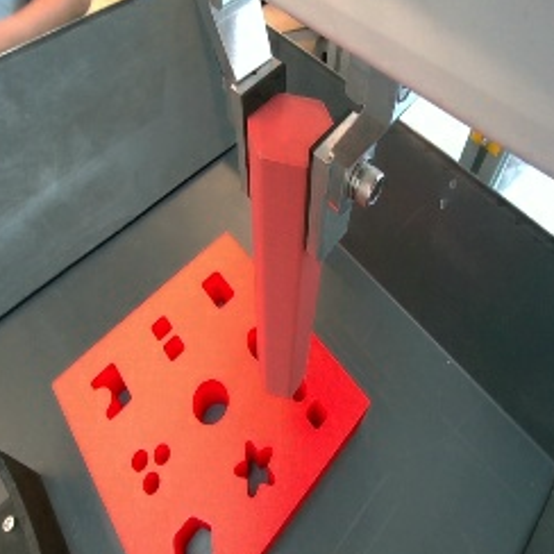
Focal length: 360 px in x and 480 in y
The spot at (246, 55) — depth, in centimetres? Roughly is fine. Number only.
12
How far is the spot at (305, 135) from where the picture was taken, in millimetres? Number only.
119
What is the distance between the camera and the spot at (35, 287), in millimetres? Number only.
451
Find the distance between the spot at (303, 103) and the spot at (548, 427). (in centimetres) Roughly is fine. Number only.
39
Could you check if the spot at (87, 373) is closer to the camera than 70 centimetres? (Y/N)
Y.
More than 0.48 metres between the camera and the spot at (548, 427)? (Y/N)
N.
